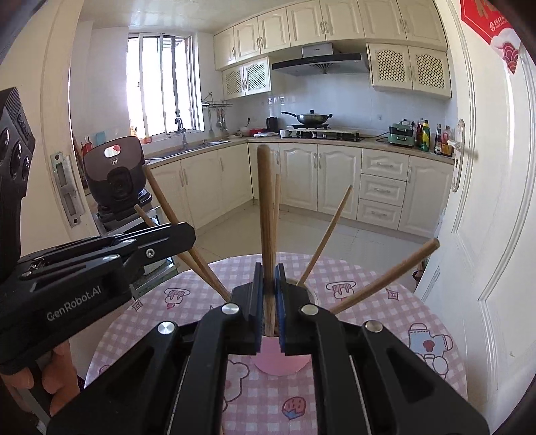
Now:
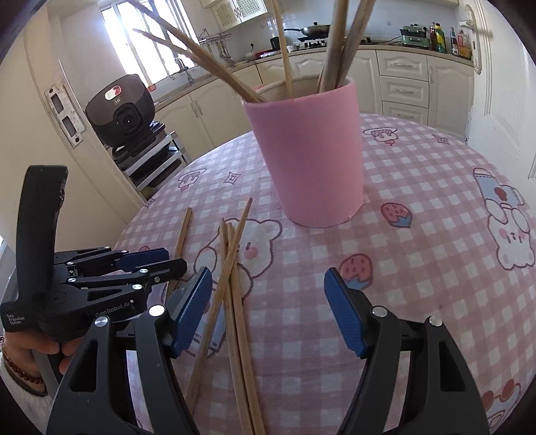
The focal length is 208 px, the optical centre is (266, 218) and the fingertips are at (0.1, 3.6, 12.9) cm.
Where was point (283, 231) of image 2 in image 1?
[250, 373]
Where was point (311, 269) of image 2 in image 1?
[265, 402]
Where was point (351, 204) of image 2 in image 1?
[298, 362]
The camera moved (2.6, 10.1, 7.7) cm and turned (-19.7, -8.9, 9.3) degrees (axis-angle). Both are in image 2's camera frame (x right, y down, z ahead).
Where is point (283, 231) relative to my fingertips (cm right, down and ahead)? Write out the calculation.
Match in image 1: (250, 373)
Lens distortion: too large to triangulate
Estimated depth ≈ 17.9 cm
Right of the camera = (x − centre x) × depth ÷ focal length = (283 − 266) × 17.9 ÷ 208 = 1.5 cm
Down from the camera = (y − centre y) × depth ÷ focal length = (231 − 218) × 17.9 ÷ 208 = 1.1 cm
From the fingertips = (right, down, depth) − fingertips = (1.5, 1.1, 17.9) − (0.1, 3.6, 12.9) = (1.4, -2.5, 5.0) cm
Between the fingers? no
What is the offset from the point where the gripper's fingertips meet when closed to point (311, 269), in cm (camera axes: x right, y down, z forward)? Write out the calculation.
Match in image 1: (265, 402)
Lens distortion: too large to triangulate
Estimated depth ≈ 14.6 cm
Right of the camera = (x − centre x) × depth ÷ focal length = (311 − 266) × 14.6 ÷ 208 = 3.2 cm
Down from the camera = (y − centre y) × depth ÷ focal length = (269 − 218) × 14.6 ÷ 208 = 3.6 cm
From the fingertips = (right, down, depth) − fingertips = (3.2, 3.6, 14.6) − (0.1, 3.6, 12.9) = (3.1, 0.0, 1.7) cm
Between the fingers? no
